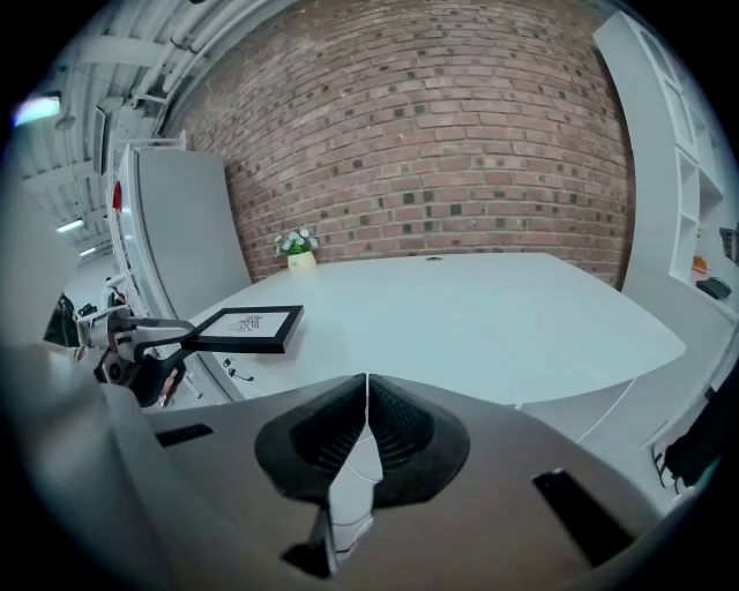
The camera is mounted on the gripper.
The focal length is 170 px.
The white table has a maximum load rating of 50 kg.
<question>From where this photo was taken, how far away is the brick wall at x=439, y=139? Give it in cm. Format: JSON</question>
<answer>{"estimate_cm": 50.3}</answer>
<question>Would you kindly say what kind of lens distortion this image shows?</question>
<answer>Fisheye distortion, with dark corners</answer>
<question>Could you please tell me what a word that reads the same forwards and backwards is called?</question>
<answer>A palindrome</answer>
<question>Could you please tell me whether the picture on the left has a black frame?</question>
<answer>Yes, it does.</answer>
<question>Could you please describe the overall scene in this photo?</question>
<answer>A wide fisheye view shows a mostly empty white table in front of a brick wall, with a small pot of flowers near its far left corner. On the left, a robotic gripper holds a black-framed picture, and another gripper's dark jaws are in the foreground. White shelving stands on the right, and there are pipes along the ceiling at the upper left.</answer>
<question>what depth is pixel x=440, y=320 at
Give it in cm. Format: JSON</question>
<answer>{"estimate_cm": 28.1}</answer>
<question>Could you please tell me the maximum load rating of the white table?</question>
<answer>50 kg</answer>
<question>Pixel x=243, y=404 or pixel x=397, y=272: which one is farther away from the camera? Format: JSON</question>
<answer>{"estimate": "pixel x=397, y=272"}</answer>
